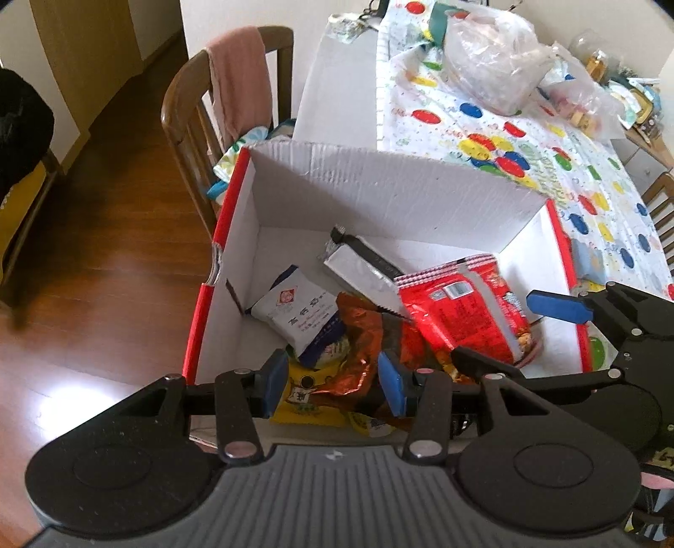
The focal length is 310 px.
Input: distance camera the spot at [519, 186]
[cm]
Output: It's roughly 22.1 centimeters from the lens.
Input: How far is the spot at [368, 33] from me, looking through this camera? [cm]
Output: Somewhere near 55.0 centimeters.
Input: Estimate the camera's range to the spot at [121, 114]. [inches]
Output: Roughly 54.5 inches from the viewpoint.
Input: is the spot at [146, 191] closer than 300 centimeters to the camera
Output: yep
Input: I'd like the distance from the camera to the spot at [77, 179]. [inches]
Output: That's 45.3 inches.
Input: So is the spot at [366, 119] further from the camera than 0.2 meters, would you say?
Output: yep
